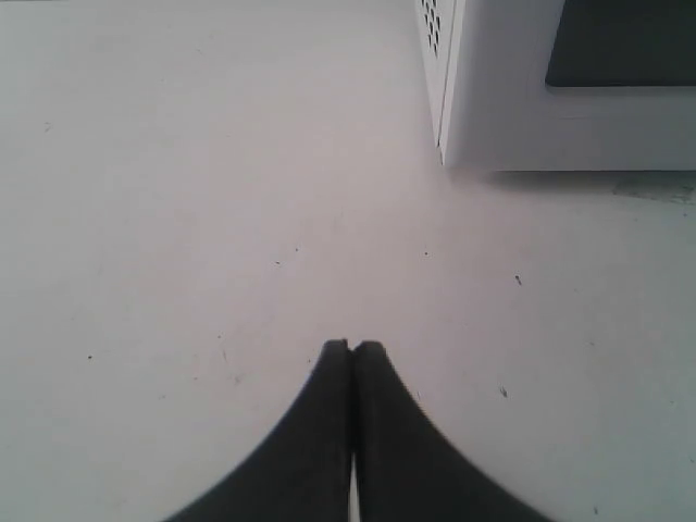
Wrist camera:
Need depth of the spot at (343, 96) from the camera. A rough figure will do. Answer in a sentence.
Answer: In camera coordinates, the spot at (343, 96) has a depth of 49 centimetres.
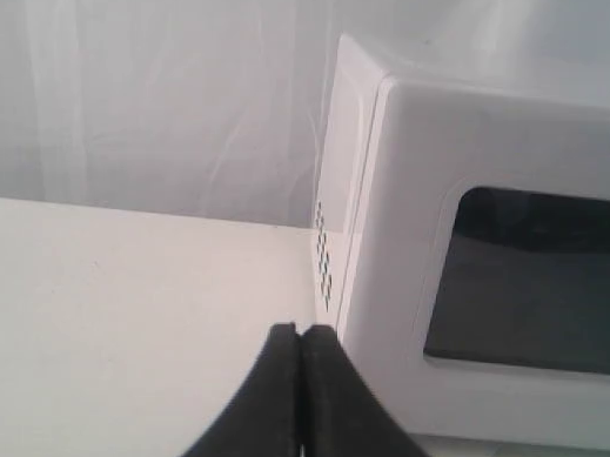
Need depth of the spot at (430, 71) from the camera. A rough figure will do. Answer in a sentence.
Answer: In camera coordinates, the spot at (430, 71) has a depth of 36 centimetres.
